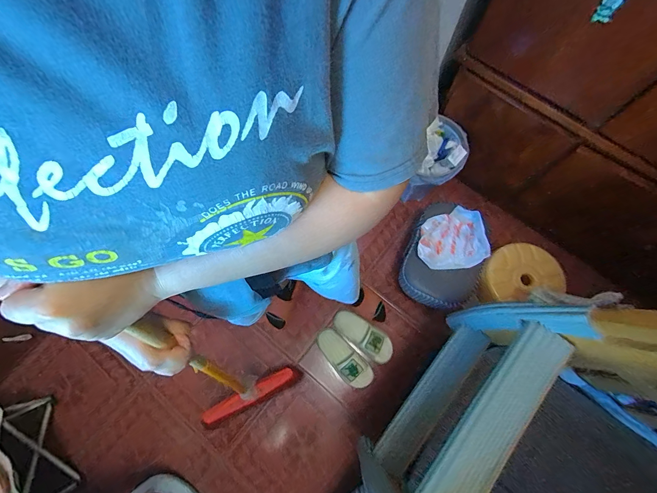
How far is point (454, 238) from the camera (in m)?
1.020
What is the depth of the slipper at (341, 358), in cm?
113.8
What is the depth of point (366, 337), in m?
1.127
